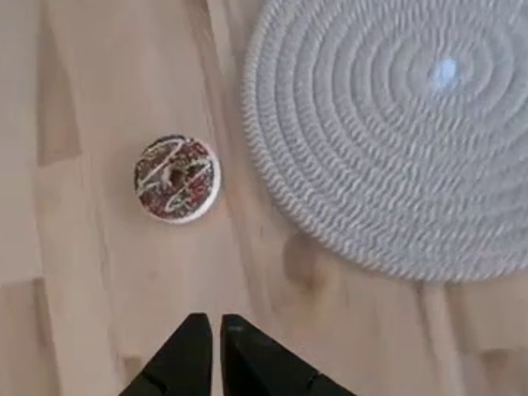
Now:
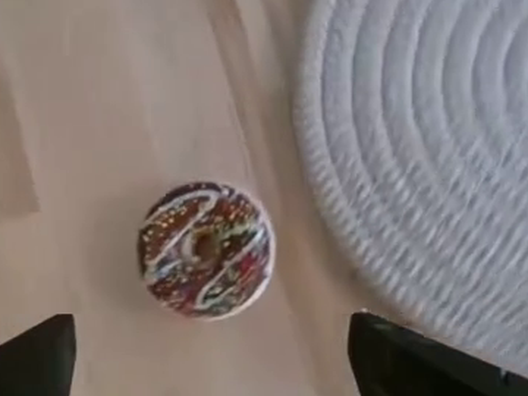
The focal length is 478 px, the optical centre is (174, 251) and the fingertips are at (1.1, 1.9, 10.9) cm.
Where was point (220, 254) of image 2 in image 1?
[184, 180]
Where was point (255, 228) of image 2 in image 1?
[204, 162]
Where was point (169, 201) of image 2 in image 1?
[154, 145]
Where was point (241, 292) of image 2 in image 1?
[193, 201]
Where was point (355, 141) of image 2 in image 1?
[275, 112]
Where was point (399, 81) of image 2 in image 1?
[305, 74]
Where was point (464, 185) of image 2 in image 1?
[340, 141]
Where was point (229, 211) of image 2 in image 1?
[189, 151]
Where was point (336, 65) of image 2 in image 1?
[266, 64]
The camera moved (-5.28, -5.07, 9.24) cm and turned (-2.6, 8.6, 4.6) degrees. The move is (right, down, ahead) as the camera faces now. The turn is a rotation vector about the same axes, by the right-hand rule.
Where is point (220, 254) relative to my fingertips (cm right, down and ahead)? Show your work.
Same point in image 1: (184, 180)
Lens distortion: small
Without the rotation = (184, 180) rotated by (2.6, -8.6, -4.6) degrees = (105, 159)
Shift in x = 105 - 220 = -115 px
Pixels from centre = 105 - 174 = -69 px
Depth = (focal length · move right - pixels from centre · move ahead) / shift = (478 · (-5.28) - (-69) · 9.24) / (-115) = (-2523.84 - (-637.56)) / (-115) = -1886.28 / (-115) = 16.4 cm
Right of the camera = (x - centre x) · depth / focal length = (220 - 174) · 16.4 / 478 = 1.6 cm
Down from the camera = (y - centre y) · depth / focal length = (254 - 251) · 16.4 / 478 = 0.1 cm
From the fingertips = (right, down, depth) - fingertips = (1.6, 0.1, 16.4) - (1.1, 1.9, 10.9) = (0.5, -1.8, 5.5) cm
Between the fingers? no
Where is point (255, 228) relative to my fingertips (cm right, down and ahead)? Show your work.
Same point in image 1: (204, 162)
Lens distortion: small
Without the rotation = (204, 162) rotated by (2.6, -8.6, -4.6) degrees = (124, 140)
Shift in x = 124 - 255 = -131 px
Pixels from centre = 124 - 174 = -50 px
Depth = (focal length · move right - pixels from centre · move ahead) / shift = (478 · (-5.28) - (-50) · 9.24) / (-131) = (-2523.84 - (-462)) / (-131) = -2061.84 / (-131) = 15.7 cm
Right of the camera = (x - centre x) · depth / focal length = (255 - 174) · 15.7 / 478 = 2.7 cm
Down from the camera = (y - centre y) · depth / focal length = (228 - 251) · 15.7 / 478 = -0.8 cm
From the fingertips = (right, down, depth) - fingertips = (2.7, -0.8, 15.7) - (1.1, 1.9, 10.9) = (1.6, -2.7, 4.8) cm
Between the fingers? no
